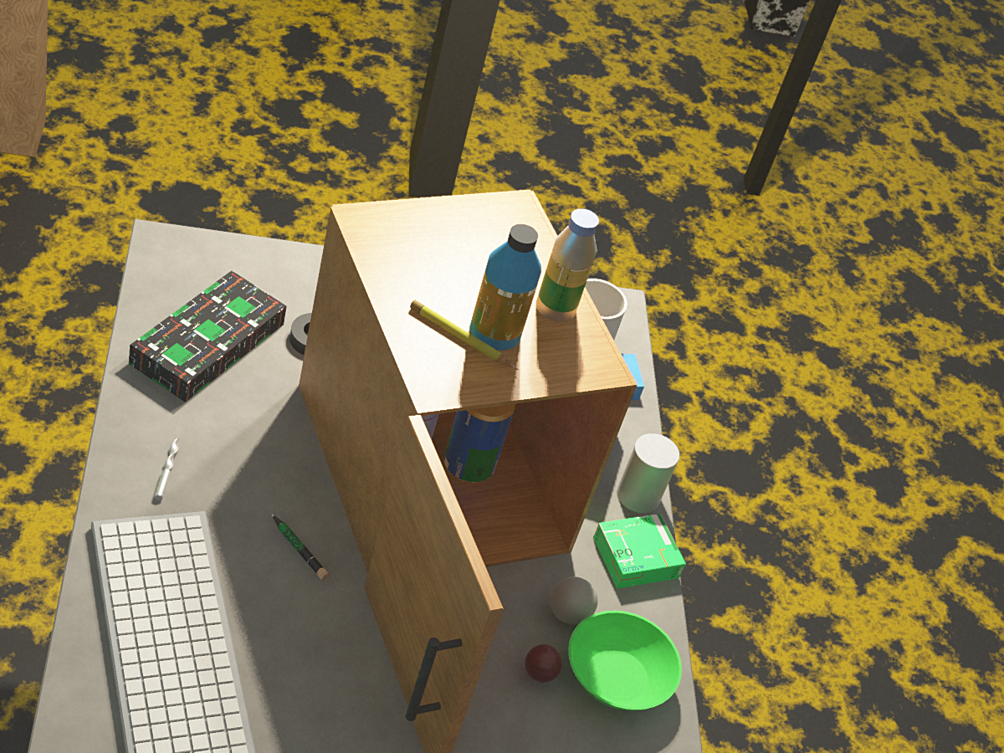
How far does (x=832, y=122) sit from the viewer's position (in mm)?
4224

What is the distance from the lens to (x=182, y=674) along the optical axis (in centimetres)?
173.4

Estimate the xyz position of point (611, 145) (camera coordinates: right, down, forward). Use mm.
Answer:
(264, -558, 3950)

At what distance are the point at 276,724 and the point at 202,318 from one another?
0.576 metres

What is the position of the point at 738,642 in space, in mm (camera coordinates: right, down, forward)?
(432, 486, 2985)

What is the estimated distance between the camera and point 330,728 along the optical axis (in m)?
1.746

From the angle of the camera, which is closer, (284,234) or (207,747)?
(207,747)

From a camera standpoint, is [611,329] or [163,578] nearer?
[163,578]

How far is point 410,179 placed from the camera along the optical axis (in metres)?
3.664

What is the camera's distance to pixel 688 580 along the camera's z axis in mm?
3061

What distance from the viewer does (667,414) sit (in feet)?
11.004

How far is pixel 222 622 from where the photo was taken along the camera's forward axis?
5.884 ft

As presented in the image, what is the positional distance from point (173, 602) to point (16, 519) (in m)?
1.147

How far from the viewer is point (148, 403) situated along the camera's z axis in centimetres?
200.5

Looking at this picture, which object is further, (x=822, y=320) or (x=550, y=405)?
(x=822, y=320)

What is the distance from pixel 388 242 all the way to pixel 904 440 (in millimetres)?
1901

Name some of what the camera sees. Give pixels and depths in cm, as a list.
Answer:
- bottle [568,268]: 175.9 cm
- box [638,550]: 196.9 cm

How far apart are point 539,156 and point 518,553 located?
203.8 centimetres
